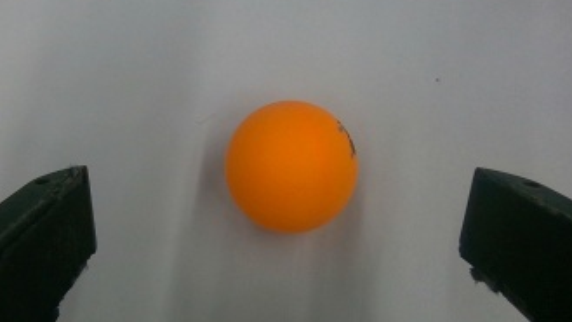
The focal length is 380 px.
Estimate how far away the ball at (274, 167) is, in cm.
11.2
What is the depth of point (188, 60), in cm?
15.8
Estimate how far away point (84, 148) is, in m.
0.15
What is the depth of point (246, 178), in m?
0.11
